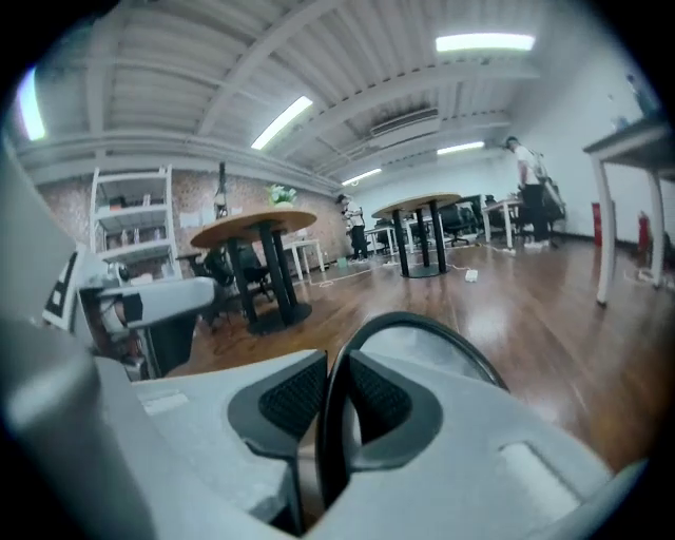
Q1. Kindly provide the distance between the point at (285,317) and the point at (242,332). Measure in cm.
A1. 40.8 cm

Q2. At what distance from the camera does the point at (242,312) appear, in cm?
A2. 159.1 cm

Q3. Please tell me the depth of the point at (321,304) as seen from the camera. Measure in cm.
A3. 139.7 cm

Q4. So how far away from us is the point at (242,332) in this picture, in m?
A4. 1.085 m

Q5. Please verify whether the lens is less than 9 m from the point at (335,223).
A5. Yes

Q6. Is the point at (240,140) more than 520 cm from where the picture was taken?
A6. No

